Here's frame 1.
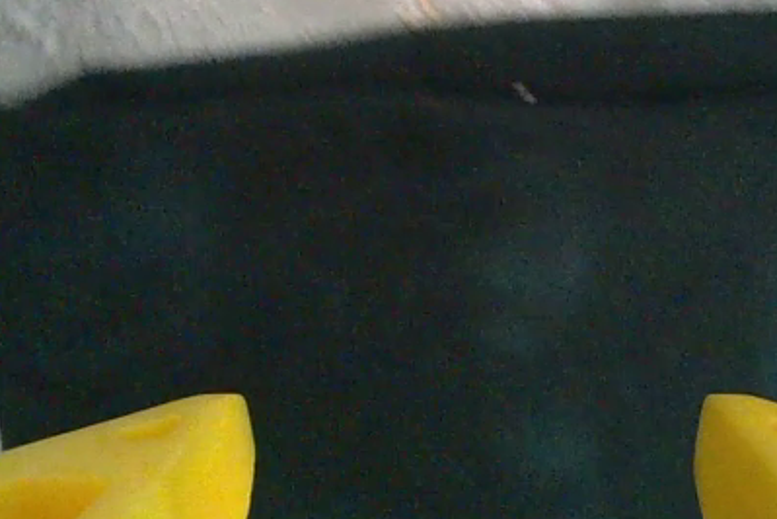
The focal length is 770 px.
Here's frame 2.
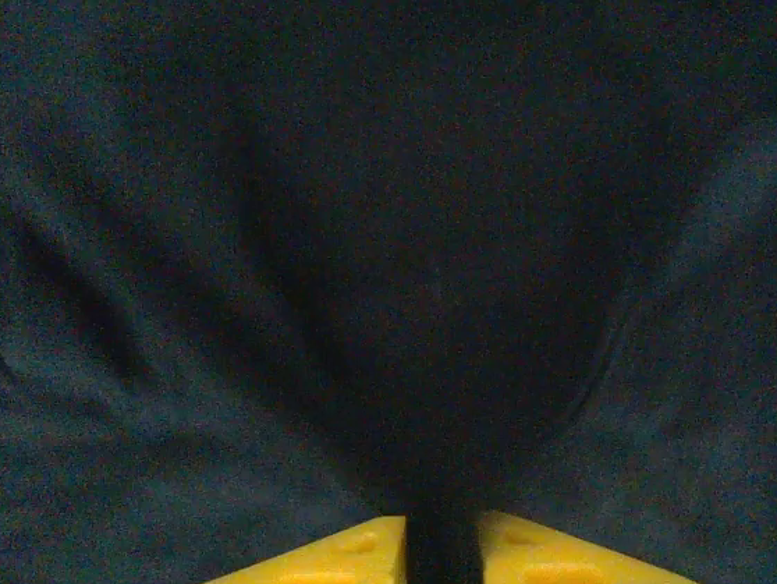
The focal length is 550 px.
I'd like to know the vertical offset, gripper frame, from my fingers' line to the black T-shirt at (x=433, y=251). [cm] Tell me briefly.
Just 3.8 centimeters up.

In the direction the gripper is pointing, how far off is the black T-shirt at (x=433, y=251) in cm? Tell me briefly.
Around 4.5 centimeters to go.

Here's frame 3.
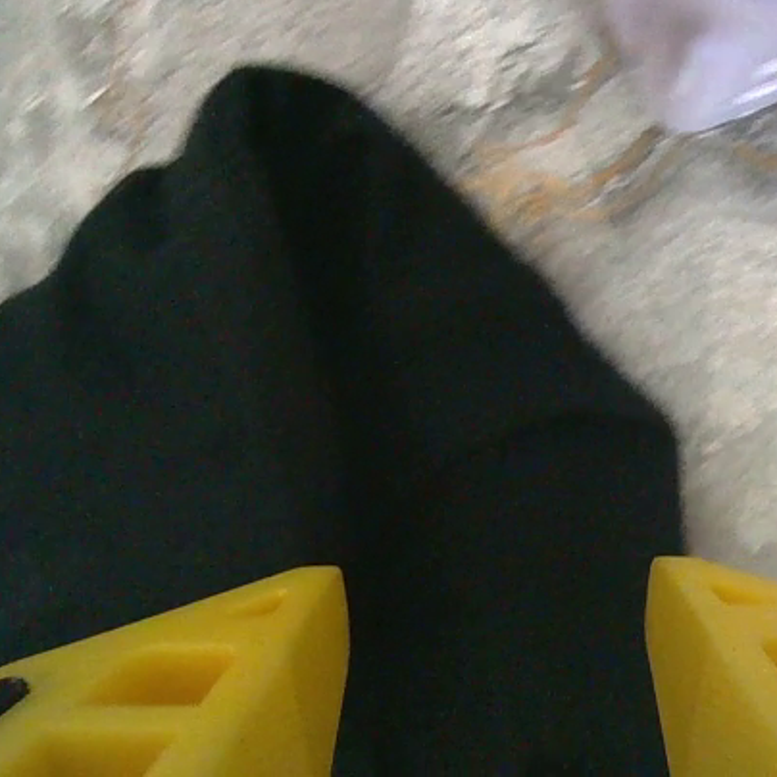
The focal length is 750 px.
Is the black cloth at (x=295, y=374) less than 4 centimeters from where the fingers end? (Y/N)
N

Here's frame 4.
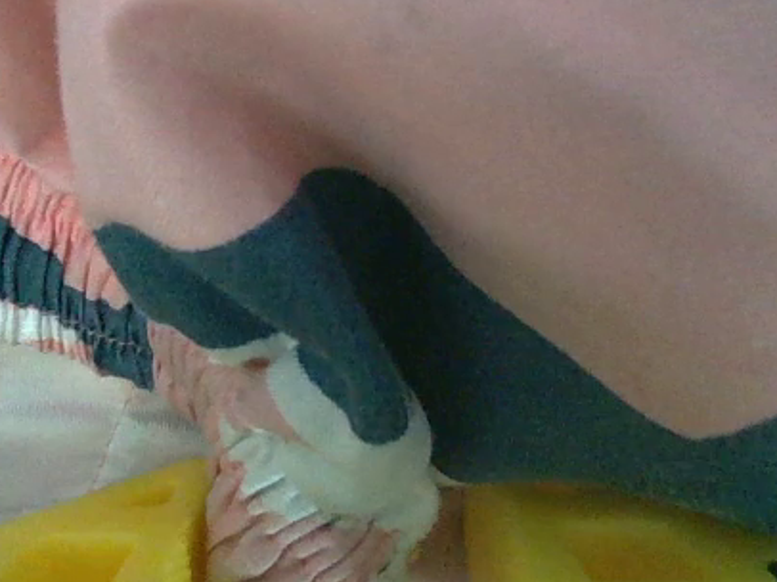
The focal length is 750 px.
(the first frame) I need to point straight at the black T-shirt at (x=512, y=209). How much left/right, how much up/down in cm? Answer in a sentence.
The move is 0.7 centimeters to the right and 0.4 centimeters up.

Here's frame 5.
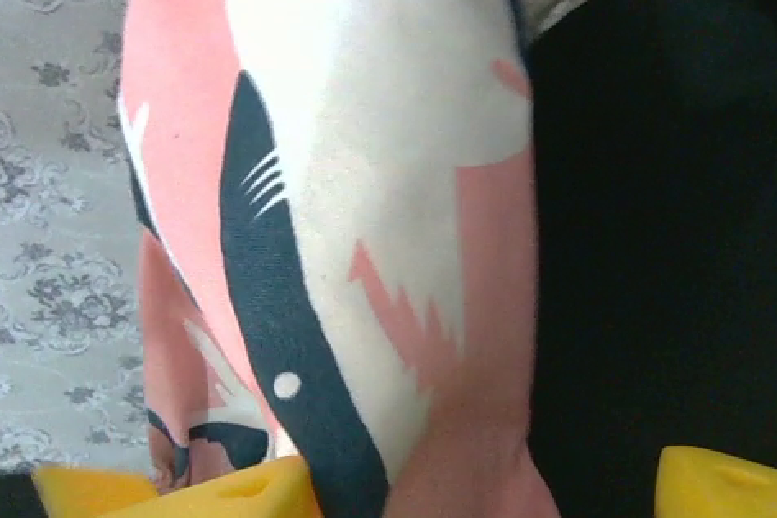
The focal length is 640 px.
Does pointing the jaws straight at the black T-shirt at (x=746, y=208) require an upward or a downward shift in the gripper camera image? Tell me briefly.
Up, in its own frame.

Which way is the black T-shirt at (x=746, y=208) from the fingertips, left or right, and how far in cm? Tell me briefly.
4.8 centimeters to the right.

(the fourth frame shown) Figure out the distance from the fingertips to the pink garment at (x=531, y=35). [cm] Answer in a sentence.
The fingertips are 6.5 centimeters from the pink garment at (x=531, y=35).

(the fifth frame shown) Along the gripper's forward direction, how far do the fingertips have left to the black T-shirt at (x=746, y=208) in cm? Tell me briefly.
About 4.0 centimeters, forward only.

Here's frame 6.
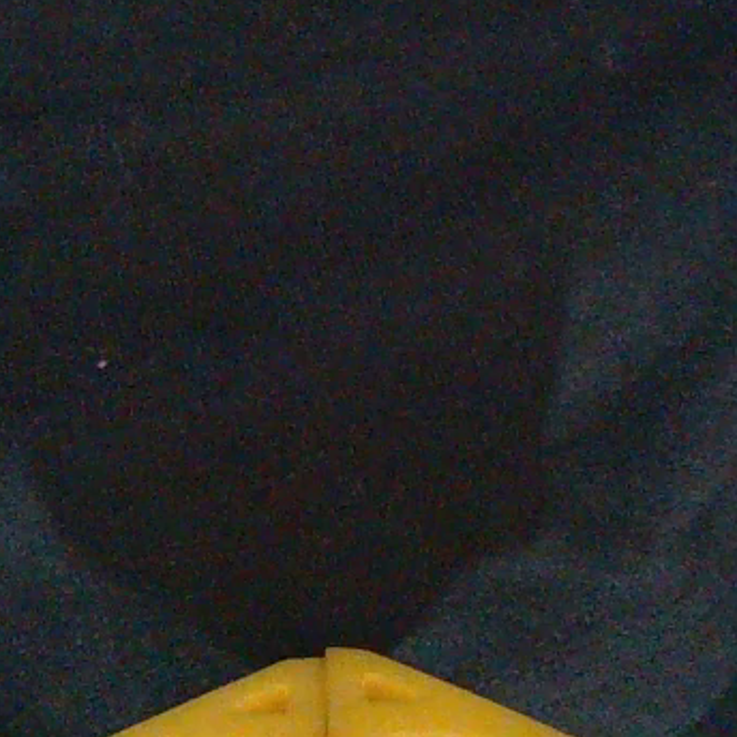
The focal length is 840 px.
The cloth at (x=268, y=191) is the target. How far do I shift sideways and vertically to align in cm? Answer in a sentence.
Move 0.6 centimeters to the left and 5.1 centimeters up.

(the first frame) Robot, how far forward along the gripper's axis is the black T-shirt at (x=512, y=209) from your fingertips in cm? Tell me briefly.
Approx. 4.9 centimeters.

